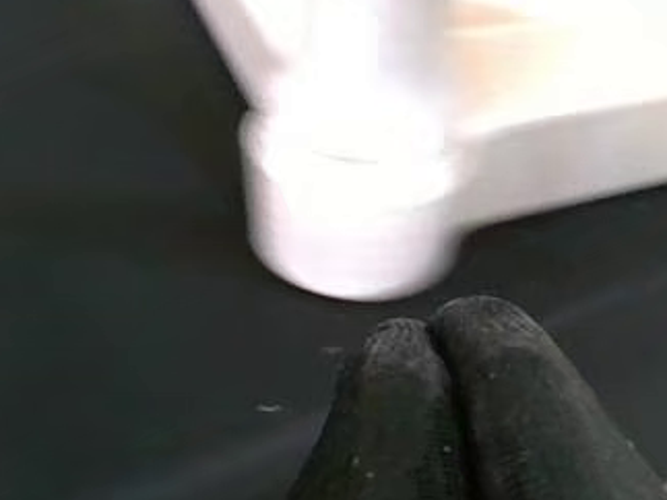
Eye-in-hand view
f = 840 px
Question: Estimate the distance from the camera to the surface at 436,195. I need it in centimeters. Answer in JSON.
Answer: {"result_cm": 21.1}

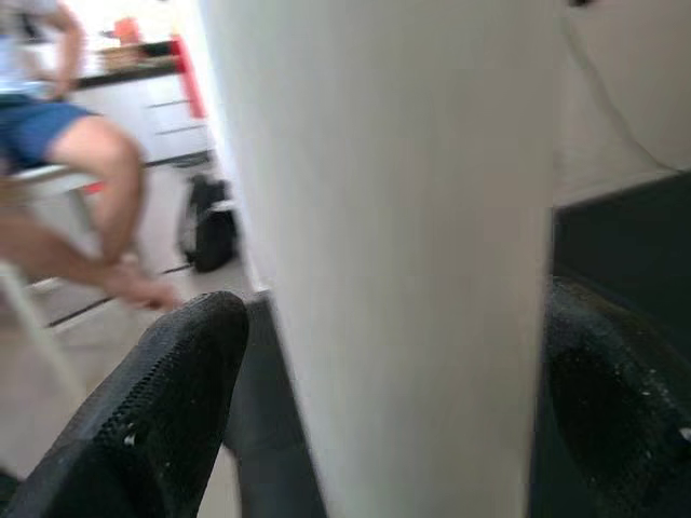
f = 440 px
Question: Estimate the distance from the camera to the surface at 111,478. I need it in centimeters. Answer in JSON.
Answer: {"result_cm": 5.7}

